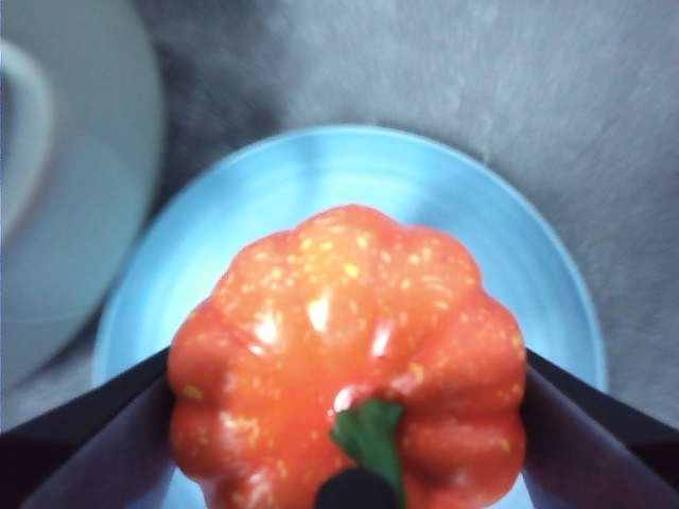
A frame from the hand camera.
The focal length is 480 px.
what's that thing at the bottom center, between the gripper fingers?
a small orange-red pumpkin
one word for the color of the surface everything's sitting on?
gray
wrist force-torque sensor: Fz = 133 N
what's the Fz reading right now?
Fz is reading 133 N.
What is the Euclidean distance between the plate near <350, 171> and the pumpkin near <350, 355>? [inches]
6 in
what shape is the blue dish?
round
